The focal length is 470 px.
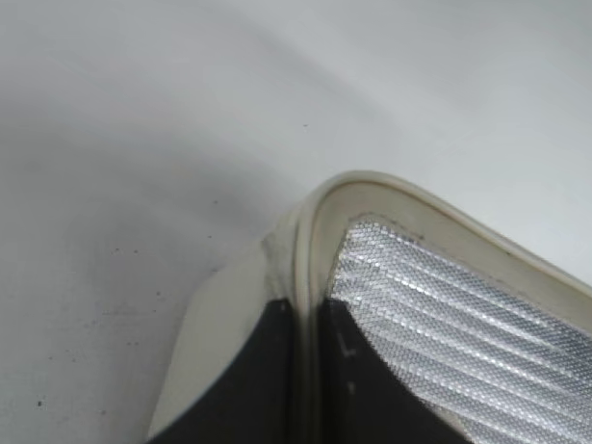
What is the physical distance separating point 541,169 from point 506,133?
37mm

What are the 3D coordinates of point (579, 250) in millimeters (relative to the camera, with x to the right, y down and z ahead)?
(202, 20, 343)

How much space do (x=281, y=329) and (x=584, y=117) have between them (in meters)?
0.38

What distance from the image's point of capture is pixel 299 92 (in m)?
0.29

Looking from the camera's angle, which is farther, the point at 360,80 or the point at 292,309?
the point at 360,80

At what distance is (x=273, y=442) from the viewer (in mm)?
66

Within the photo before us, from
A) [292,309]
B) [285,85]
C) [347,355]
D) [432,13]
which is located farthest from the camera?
[432,13]

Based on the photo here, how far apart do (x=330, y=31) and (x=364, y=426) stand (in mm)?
286

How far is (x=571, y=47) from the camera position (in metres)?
0.40

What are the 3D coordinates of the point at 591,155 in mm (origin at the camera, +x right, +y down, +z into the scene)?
(230, -52, 371)

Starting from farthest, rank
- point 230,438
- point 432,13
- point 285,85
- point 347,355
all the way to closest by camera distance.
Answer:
point 432,13 → point 285,85 → point 347,355 → point 230,438

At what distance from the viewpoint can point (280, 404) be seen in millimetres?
79

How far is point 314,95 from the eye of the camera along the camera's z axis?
29.0 cm

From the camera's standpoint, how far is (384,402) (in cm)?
7.6

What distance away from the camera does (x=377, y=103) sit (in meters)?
0.31

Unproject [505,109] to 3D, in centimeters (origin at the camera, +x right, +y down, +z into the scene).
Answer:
(15.7, -8.5, 35.6)

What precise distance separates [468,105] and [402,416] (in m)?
0.32

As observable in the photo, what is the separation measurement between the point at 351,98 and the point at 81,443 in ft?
0.77

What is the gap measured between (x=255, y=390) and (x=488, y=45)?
0.37 meters

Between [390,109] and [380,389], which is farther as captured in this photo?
[390,109]

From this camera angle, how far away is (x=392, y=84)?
32.2 centimetres

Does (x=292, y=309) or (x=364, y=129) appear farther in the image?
(x=364, y=129)

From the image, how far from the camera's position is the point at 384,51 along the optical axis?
1.072 feet
